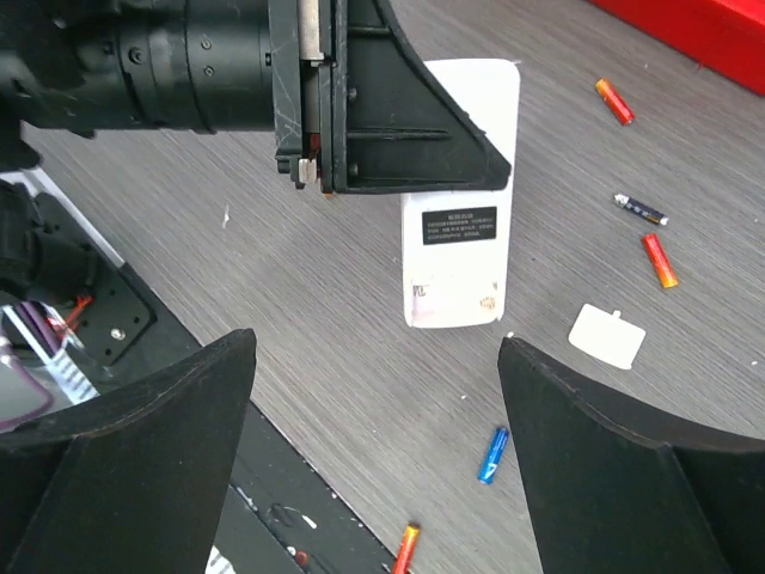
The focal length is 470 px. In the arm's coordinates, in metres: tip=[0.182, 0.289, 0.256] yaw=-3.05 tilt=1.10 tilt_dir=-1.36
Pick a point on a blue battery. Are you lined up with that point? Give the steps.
Blue battery: pixel (500, 439)
Going straight down, the gripper lands at: (445, 369)
Error right in the picture ≈ 0.041 m
Error up in the picture ≈ -0.052 m
Picture right, in the arm's axes = (cos(yaw), sin(yaw)) = (cos(-3.05), sin(-3.05)) = (-0.996, -0.091)
Picture up, in the arm's axes = (-sin(yaw), cos(yaw)) = (0.091, -0.996)
Move = error right · picture right + error up · picture up = 0.041 · (-0.996, -0.091) + (-0.052) · (0.091, -0.996) = (-0.046, 0.048) m
Target = tip + move = (0.182, 0.289) + (-0.046, 0.048) = (0.136, 0.337) m
Distance to move = √((-0.046)² + 0.048²) = 0.066 m
Lined up (within 0.02 m)? 0.066 ≥ 0.02, so no
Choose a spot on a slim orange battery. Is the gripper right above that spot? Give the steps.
Slim orange battery: pixel (667, 280)
Going straight down, the gripper lands at: (445, 369)
Error right in the picture ≈ 0.169 m
Error up in the picture ≈ 0.065 m
Picture right, in the arm's axes = (cos(yaw), sin(yaw)) = (cos(-3.05), sin(-3.05)) = (-0.996, -0.091)
Picture up, in the arm's axes = (-sin(yaw), cos(yaw)) = (0.091, -0.996)
Move = error right · picture right + error up · picture up = 0.169 · (-0.996, -0.091) + 0.065 · (0.091, -0.996) = (-0.162, -0.080) m
Target = tip + move = (0.182, 0.289) + (-0.162, -0.080) = (0.020, 0.209) m
Distance to move = √((-0.162)² + (-0.080)²) = 0.181 m
Lined up (within 0.02 m)? 0.181 ≥ 0.02, so no
